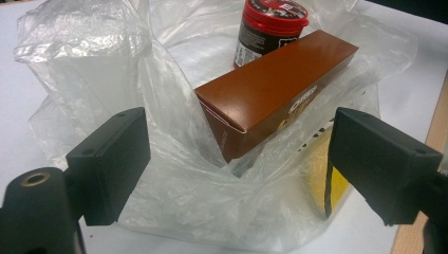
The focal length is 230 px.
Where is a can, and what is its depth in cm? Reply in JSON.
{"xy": [274, 21], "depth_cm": 21.1}
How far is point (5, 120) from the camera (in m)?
0.183
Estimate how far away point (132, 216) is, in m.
0.142
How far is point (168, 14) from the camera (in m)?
0.286
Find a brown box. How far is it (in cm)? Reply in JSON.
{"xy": [257, 97], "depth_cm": 15.7}
